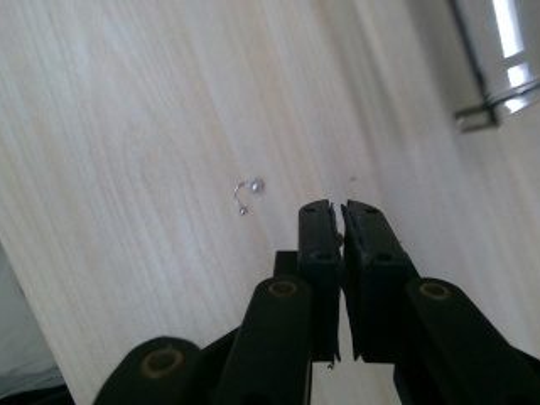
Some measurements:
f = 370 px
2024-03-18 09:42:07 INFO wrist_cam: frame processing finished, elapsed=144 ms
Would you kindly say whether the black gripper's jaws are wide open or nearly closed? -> Nearly closed
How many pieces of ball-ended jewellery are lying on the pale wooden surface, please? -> There is one piece of ball-ended jewellery on the surface.
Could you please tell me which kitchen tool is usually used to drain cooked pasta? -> A colander
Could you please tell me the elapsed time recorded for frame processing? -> The recorded elapsed time was 144 ms.
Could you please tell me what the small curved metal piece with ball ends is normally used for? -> It is normally worn as jewellery in a body piercing.
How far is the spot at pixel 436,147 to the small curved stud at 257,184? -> ~3.1 inches
